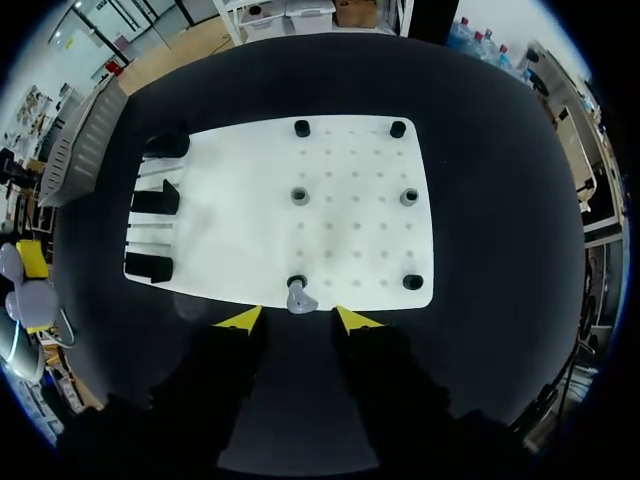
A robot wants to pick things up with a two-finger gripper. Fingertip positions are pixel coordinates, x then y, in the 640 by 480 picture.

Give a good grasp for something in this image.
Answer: [[279, 305], [324, 277]]

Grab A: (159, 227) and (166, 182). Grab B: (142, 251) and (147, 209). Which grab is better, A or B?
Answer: A

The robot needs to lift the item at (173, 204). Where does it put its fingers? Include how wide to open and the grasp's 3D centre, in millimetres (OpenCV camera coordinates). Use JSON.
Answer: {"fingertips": [[154, 237], [171, 175]], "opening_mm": 60, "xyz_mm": [-136, -26, 164]}

